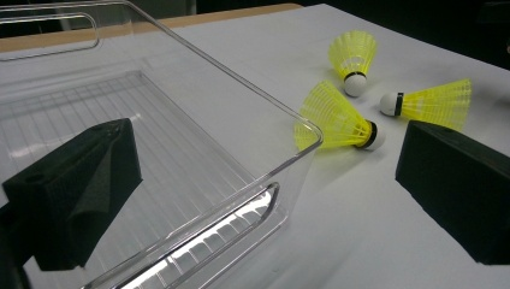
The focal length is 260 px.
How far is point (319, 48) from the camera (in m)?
0.445
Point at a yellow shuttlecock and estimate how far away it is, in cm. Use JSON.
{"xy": [353, 47], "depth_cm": 33.5}
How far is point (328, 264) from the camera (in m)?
0.164
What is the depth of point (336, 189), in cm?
21.3
